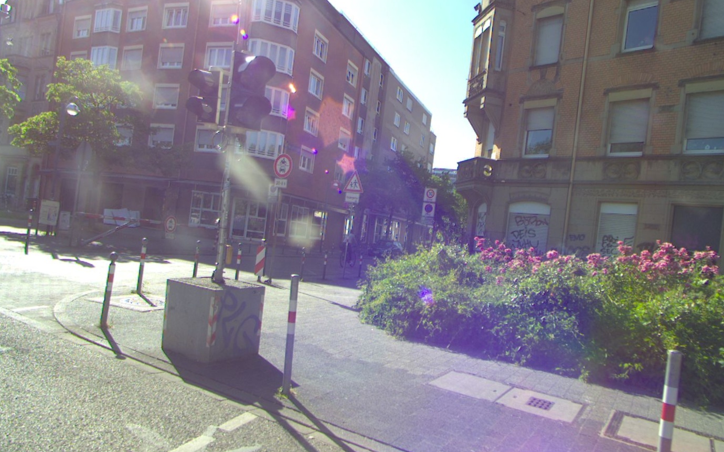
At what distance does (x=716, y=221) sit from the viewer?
15.1 m

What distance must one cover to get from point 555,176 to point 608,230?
258 cm

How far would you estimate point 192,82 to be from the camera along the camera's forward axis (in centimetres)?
539

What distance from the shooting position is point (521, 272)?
8884 mm

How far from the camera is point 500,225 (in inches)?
794

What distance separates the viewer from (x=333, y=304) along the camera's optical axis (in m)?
10.3

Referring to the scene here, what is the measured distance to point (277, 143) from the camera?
3311cm

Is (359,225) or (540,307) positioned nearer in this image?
(540,307)

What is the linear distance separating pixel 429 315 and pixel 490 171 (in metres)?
14.1

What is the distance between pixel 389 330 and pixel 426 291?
919 millimetres

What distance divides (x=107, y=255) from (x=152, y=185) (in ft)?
62.7

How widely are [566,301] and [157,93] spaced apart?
1382 inches

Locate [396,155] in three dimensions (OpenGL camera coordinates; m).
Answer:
(3.27, 6.34, -48.93)

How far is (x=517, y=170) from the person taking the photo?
19.8 m

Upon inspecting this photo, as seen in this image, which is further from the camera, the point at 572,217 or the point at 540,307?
the point at 572,217

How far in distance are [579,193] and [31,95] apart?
44.5 m

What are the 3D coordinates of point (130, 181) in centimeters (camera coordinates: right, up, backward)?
(-1535, 281, -3452)

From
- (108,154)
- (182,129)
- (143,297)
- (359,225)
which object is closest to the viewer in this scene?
(143,297)

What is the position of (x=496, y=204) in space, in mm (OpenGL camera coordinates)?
(5296, 811, -20361)

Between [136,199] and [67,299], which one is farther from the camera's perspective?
[136,199]

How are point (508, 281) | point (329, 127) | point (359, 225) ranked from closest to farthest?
point (508, 281) < point (329, 127) < point (359, 225)

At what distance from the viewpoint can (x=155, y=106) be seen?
36.2 metres

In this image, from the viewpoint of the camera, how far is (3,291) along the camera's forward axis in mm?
7915
